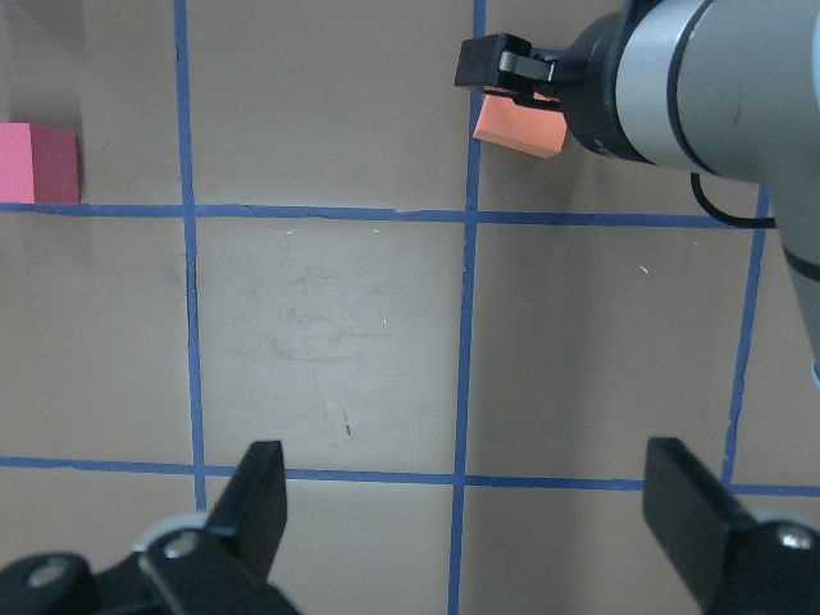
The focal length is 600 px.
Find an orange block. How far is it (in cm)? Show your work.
Location: (533, 131)
Opposite edges: (479, 114), (564, 139)
Size in pixels = sqrt((564 - 479)**2 + (139 - 114)**2) = 89 px
Actual size ~ 6.3 cm
Depth = focal length * actual size / size in pixels = 600 * 6.3 / 89 = 42.5 cm
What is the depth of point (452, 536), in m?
0.557
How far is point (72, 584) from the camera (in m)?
0.091
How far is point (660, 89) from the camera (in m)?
0.226
